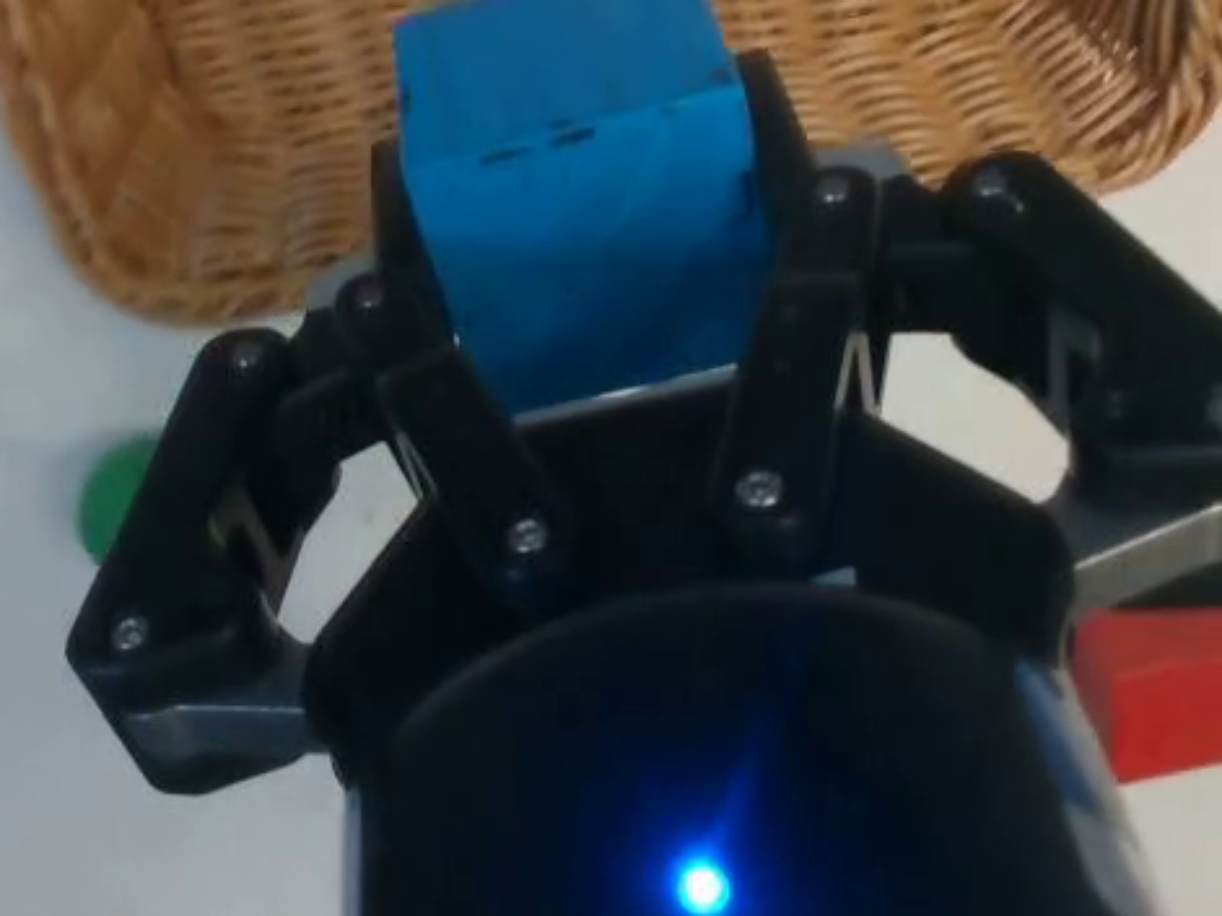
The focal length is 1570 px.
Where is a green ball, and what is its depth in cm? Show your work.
Pixel: (107, 476)
Edge pixels: (83, 546), (135, 436)
Size in pixels = sqrt((135 - 83)^2 + (546 - 436)^2) = 122 px
True size: about 3.8 cm
Depth = focal length * true size / size in pixels = 1570 * 3.8 / 122 = 48.9 cm
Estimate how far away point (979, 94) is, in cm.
42.7
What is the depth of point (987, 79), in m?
0.43
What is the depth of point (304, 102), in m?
0.44
